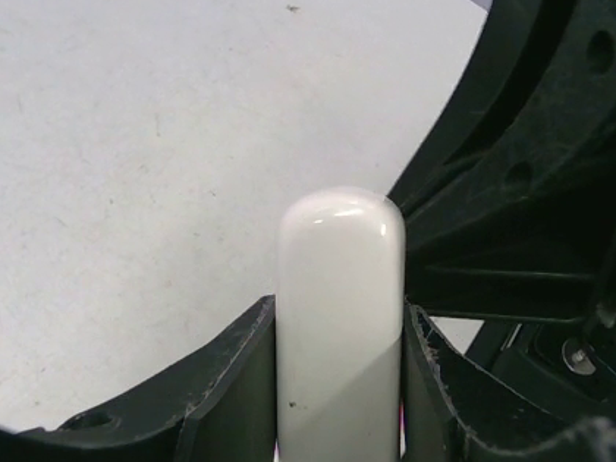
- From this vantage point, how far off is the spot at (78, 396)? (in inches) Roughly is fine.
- Roughly 14in
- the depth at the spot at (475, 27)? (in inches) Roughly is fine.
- Roughly 25in
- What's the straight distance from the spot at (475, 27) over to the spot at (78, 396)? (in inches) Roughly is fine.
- Roughly 21in
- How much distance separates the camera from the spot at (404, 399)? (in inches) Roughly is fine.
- Roughly 5in
